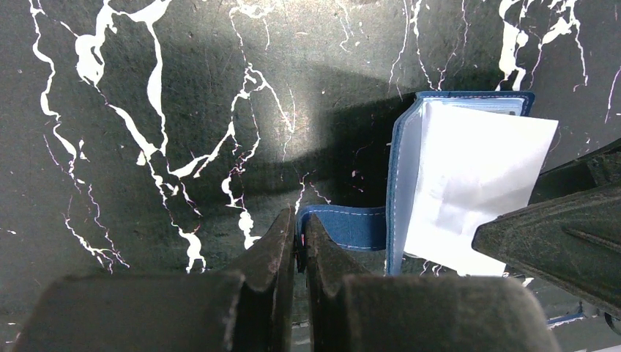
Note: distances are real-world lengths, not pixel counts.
Report the point-to-point distance between the point at [553, 149] and the point at [311, 241]. Around 21.2 cm.
Guess how far the point at [431, 50] is from the lens. Around 17.2 cm.
How far does the point at [553, 149] lie from the point of view of this shot? Around 21.9 cm.
